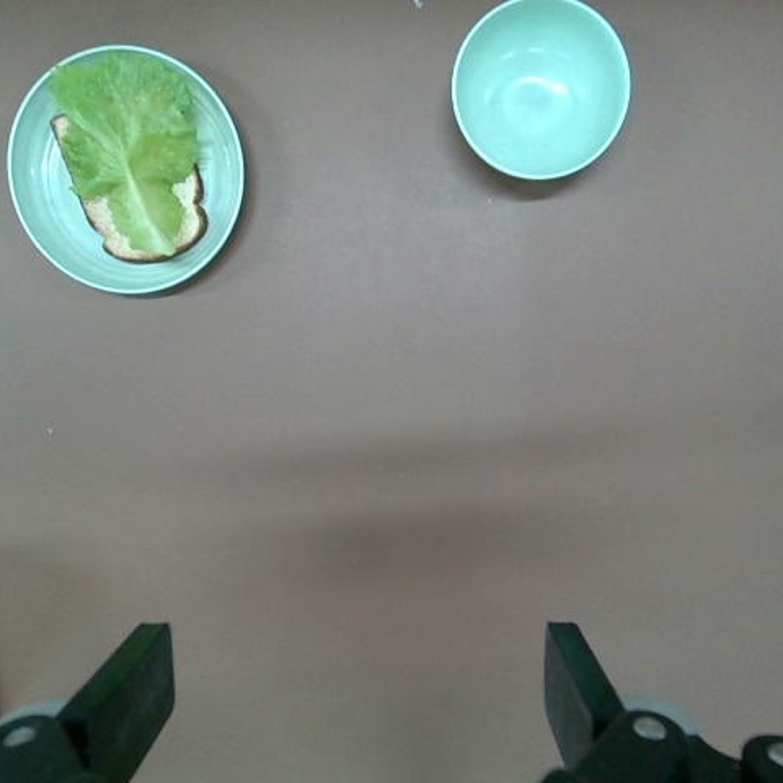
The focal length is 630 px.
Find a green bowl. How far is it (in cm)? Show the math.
Location: (542, 72)
Endpoints: (452, 89), (628, 89)
Size in pixels = 628 - 452 = 176 px
Real size ~ 13.5 cm
Distance = focal length * real size / size in pixels = 630 * 13.5 / 176 = 48.3 cm
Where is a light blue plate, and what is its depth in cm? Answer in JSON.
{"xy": [53, 216], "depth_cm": 54.8}
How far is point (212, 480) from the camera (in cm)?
58.2
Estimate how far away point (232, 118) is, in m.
0.543
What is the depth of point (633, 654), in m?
0.586
